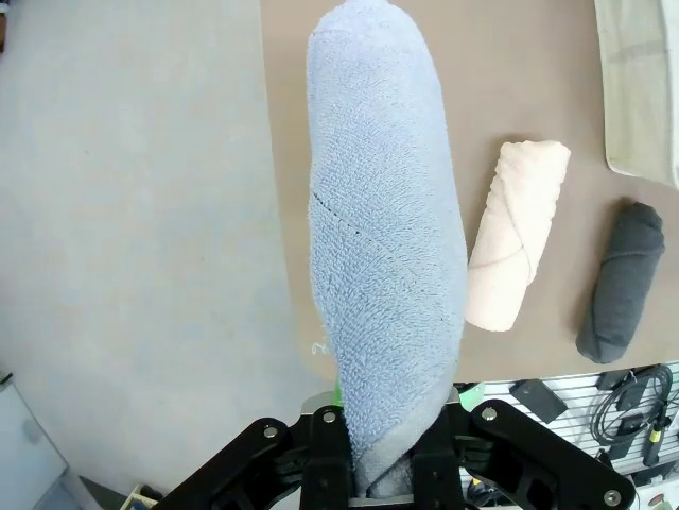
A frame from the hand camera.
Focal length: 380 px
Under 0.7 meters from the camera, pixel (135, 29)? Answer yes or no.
no
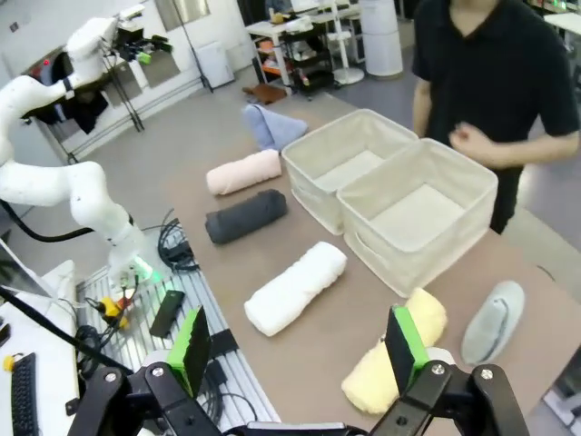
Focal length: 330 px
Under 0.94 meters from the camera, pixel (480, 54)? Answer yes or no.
yes
